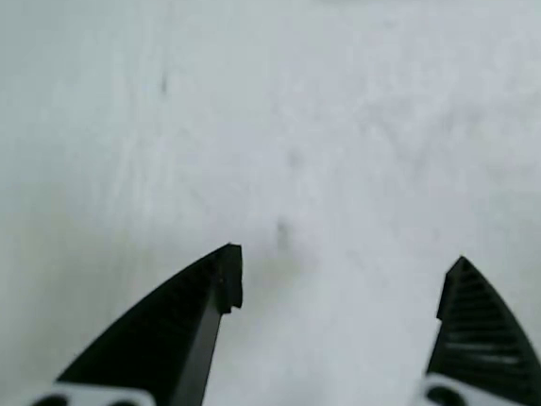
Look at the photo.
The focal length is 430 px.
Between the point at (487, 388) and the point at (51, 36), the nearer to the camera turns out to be the point at (487, 388).
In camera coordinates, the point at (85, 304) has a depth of 19.6 cm.
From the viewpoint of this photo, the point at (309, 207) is 20.1 cm away.
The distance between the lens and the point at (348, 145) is 21.0 cm.
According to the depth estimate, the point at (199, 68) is 23.7 cm from the camera.
